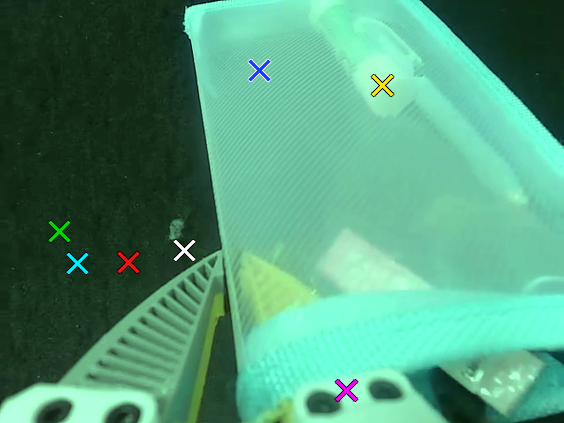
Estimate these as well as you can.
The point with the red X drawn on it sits 26.2 cm from the camera.
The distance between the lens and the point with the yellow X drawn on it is 20.0 cm.
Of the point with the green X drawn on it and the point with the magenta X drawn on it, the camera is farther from the point with the green X drawn on it.
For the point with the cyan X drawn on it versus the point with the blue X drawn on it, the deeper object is the point with the cyan X drawn on it.
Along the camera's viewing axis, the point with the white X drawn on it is 26.1 cm out.
